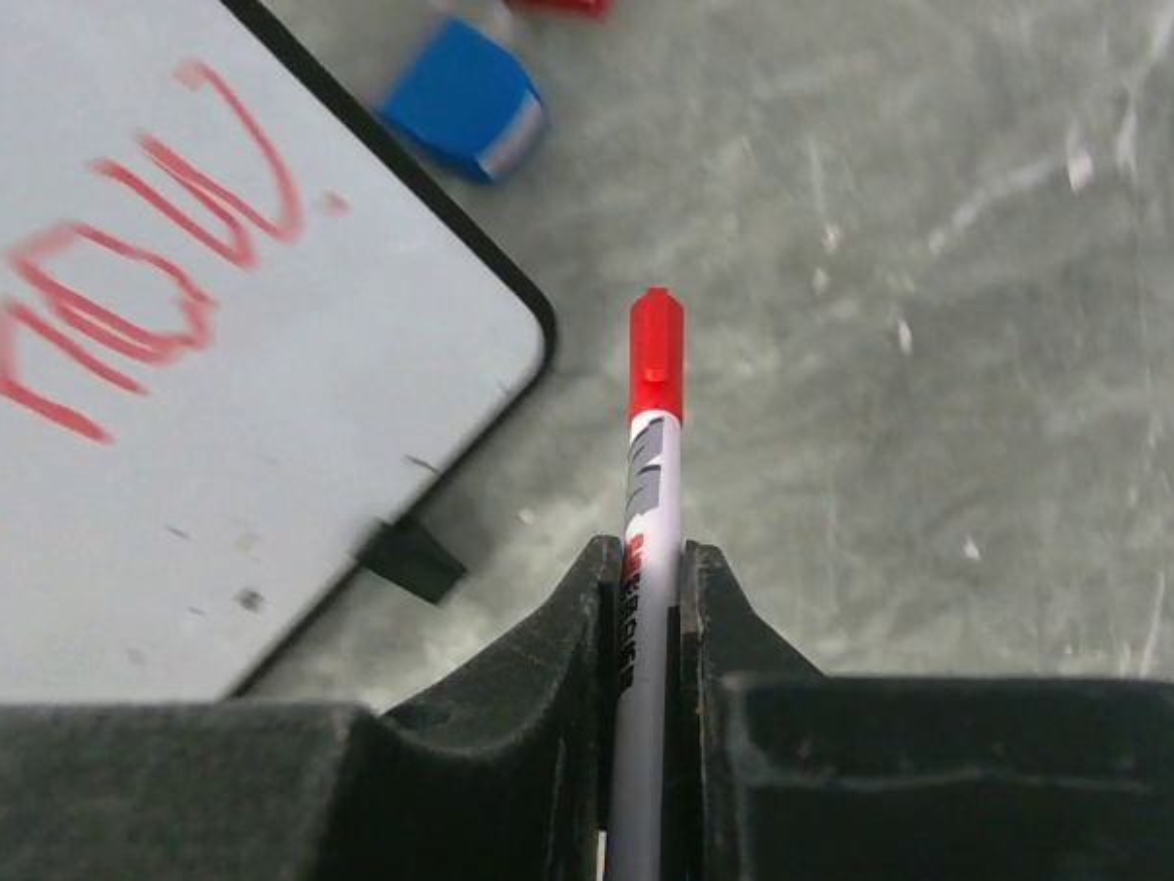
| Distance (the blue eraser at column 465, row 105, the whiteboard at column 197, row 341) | 0.124 metres |
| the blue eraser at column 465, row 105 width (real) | 0.046 metres |
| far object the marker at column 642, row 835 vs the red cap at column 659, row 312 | The red cap |
